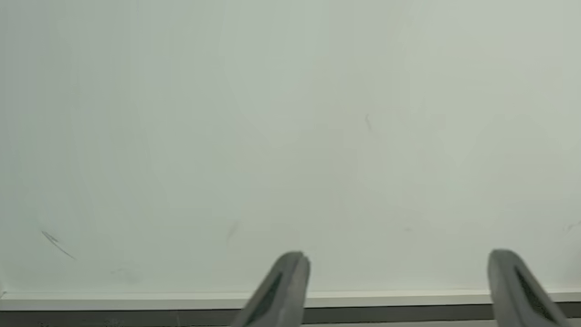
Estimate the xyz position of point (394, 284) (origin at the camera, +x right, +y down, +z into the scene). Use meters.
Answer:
(0.183, 0.215, 0.764)

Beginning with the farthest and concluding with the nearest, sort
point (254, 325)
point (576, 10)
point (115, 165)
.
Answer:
point (115, 165), point (576, 10), point (254, 325)

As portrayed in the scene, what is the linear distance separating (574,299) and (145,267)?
776 mm

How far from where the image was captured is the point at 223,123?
2.214 ft

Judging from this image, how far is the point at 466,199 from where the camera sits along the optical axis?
27.12 inches

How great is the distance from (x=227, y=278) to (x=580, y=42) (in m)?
0.660

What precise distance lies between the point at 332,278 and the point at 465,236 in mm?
242

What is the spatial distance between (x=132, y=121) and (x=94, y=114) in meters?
0.049

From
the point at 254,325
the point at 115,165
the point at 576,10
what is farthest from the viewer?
the point at 115,165

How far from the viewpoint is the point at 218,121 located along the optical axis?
26.56 inches

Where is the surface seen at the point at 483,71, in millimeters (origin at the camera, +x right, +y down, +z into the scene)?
(272, -133, 614)

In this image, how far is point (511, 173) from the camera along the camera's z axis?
665mm

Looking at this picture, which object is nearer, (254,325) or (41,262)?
(254,325)

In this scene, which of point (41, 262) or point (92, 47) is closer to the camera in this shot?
point (92, 47)

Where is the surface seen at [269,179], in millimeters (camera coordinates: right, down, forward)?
(-30, 25, 703)

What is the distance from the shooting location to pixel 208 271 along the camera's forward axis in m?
0.774

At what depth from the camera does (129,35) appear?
0.642 metres

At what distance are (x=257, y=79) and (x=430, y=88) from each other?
0.787 feet

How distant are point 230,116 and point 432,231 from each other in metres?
0.364

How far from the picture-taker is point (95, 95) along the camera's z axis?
67.5 centimetres

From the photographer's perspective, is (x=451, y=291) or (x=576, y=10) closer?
(x=576, y=10)

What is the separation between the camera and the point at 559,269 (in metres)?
0.728

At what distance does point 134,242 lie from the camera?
0.761 m
